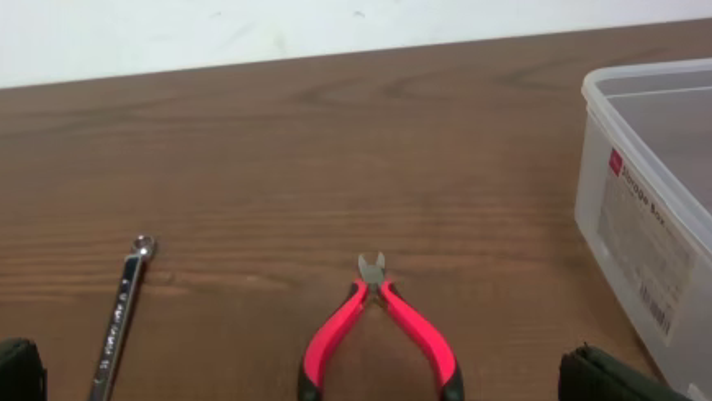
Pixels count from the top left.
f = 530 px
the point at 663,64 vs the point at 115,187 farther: The point at 115,187.
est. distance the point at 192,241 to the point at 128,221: 2.4 in.
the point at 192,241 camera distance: 14.4 in.
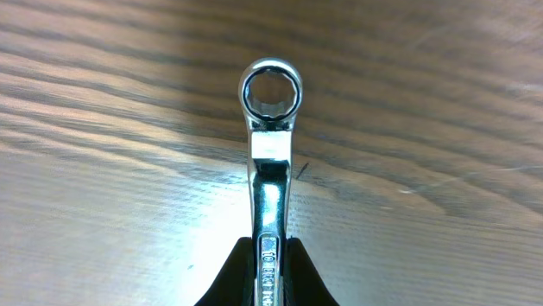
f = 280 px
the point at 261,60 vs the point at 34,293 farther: The point at 34,293.
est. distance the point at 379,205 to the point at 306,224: 1.5 in.
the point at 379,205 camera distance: 5.8 in.
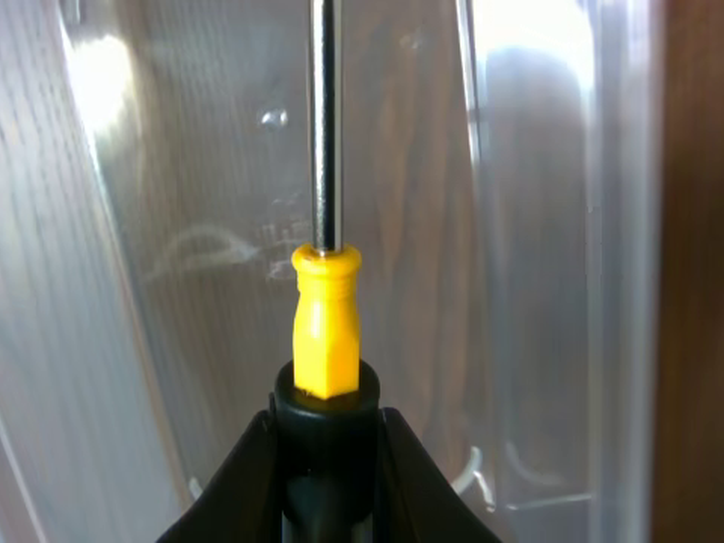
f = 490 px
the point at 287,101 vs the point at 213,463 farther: The point at 213,463.
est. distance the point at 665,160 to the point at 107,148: 9.3 in.
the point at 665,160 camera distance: 8.4 in.
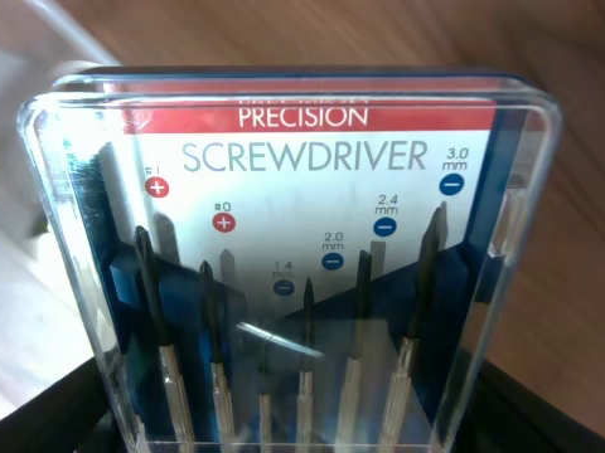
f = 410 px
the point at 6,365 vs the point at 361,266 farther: The point at 6,365.
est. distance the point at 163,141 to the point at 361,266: 1.5 in.
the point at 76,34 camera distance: 10.8 in.
